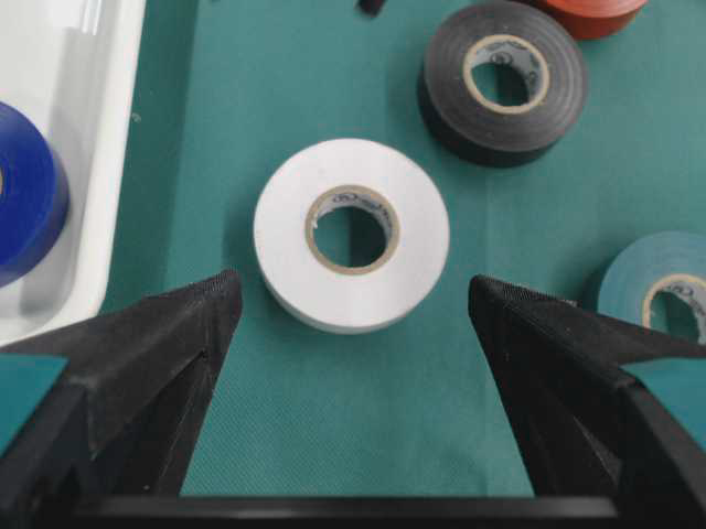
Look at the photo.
**Question:** What is the distance between the white tape @ (286, 236) and pixel (592, 197), measured point to point? Tell me briefly.
**Answer:** It's about 134mm.

**Question:** How far is pixel (592, 197) from where the picture was taken? Tell me briefly.
**Answer:** 300mm from the camera.

**Question:** what is distance of pixel (260, 431) to the camera
Tell me briefly.
**Answer:** Looks like 263mm.

